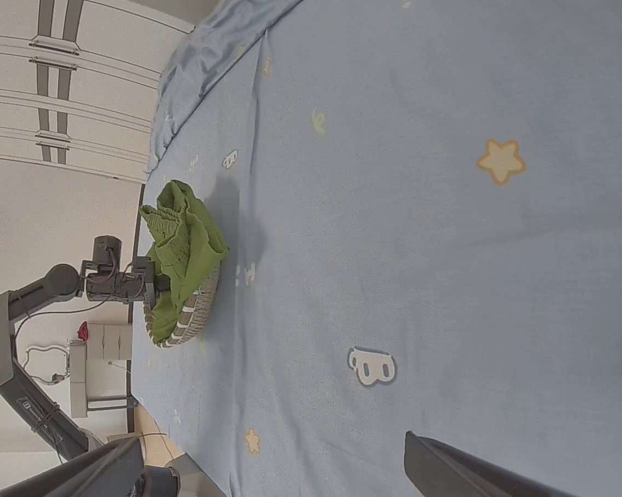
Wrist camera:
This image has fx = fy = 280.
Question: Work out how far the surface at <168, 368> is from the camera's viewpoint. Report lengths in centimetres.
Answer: It's roughly 60 cm from the lens.

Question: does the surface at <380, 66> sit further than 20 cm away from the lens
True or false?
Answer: true

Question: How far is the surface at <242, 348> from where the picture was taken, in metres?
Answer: Close to 0.39 m.

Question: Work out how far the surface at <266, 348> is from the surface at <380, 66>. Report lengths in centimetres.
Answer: The distance is about 37 cm.

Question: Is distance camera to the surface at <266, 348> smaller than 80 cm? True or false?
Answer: true

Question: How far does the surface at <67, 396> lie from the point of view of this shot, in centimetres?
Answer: I'd estimate 214 cm.

